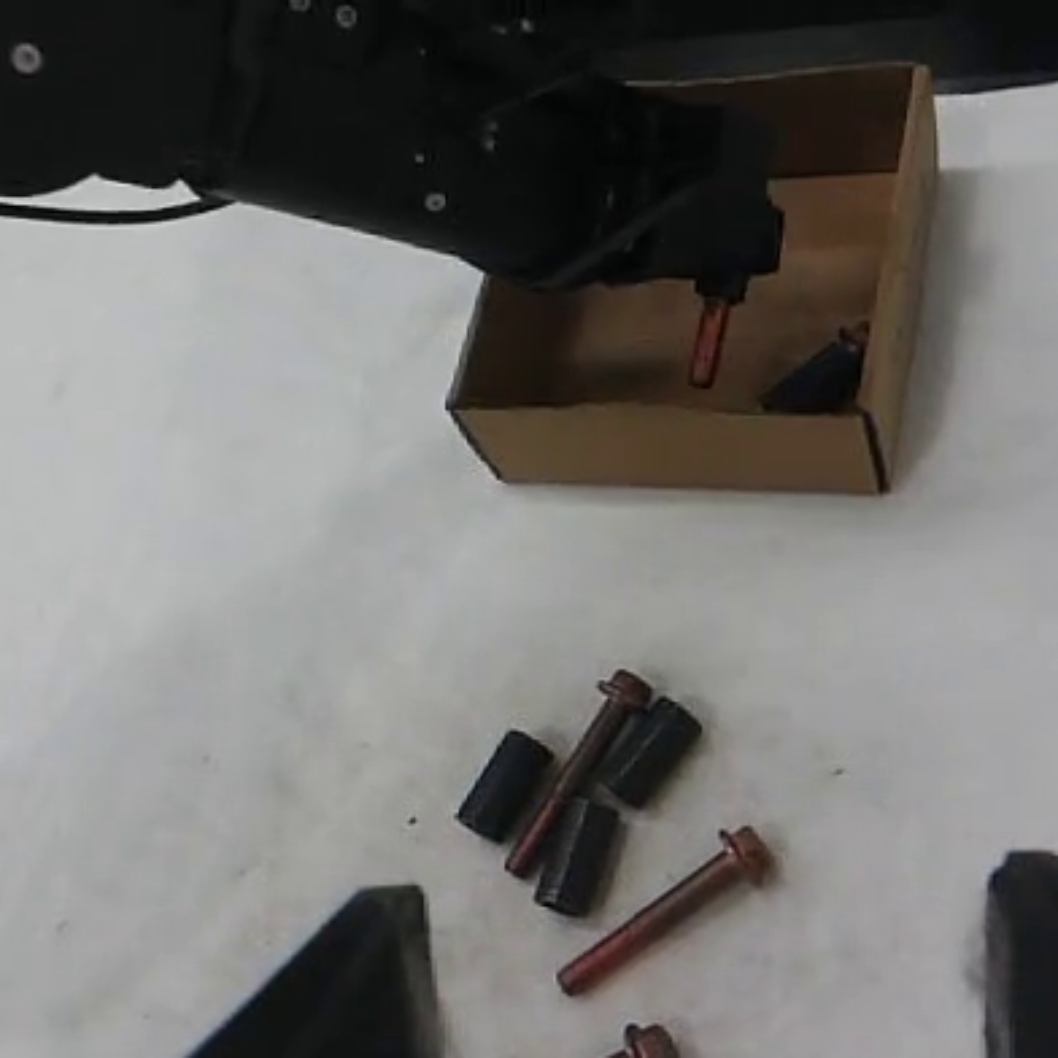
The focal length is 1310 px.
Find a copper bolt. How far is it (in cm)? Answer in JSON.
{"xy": [743, 862], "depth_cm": 39.2}
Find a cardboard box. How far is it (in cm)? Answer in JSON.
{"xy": [581, 363], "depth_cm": 50.7}
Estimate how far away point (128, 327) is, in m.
0.580
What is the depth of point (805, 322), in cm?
48.9
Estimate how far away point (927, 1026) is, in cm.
36.8
